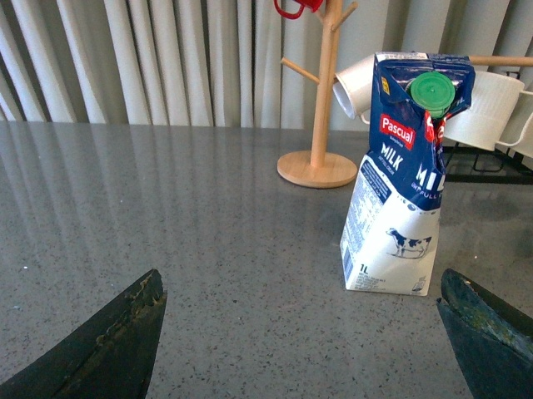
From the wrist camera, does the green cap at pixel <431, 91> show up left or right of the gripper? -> right
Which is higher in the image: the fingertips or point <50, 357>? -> the fingertips
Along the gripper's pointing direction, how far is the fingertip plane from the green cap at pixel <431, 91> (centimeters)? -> 16.2
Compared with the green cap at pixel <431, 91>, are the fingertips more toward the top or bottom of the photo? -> bottom
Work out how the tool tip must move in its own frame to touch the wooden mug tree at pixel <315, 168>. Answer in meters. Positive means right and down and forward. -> (+0.069, +0.143, +0.404)
